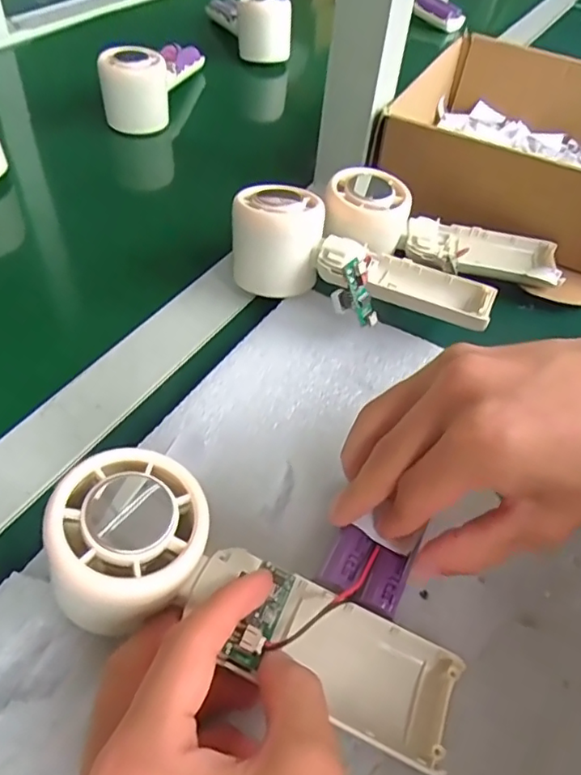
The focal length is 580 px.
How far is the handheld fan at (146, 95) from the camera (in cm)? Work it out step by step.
Endpoints: (97, 61), (205, 61)
Actual size ≈ 10.2 cm
Size in pixels = 205 - 97 = 108 px
Distance from the camera = focal length · actual size / size in pixels = 580 · 10.2 / 108 = 54.8 cm
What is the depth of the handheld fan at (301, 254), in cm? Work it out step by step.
Endpoints: (232, 249), (497, 291)
Actual size ≈ 16.3 cm
Size in pixels = √((497 - 232)² + (291 - 249)²) = 268 px
Distance from the camera = focal length · actual size / size in pixels = 580 · 16.3 / 268 = 35.3 cm
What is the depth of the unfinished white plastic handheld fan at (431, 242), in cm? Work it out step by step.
Endpoints: (326, 193), (561, 274)
Actual size ≈ 16.8 cm
Size in pixels = √((561 - 326)² + (274 - 193)²) = 249 px
Distance from the camera = focal length · actual size / size in pixels = 580 · 16.8 / 249 = 39.1 cm
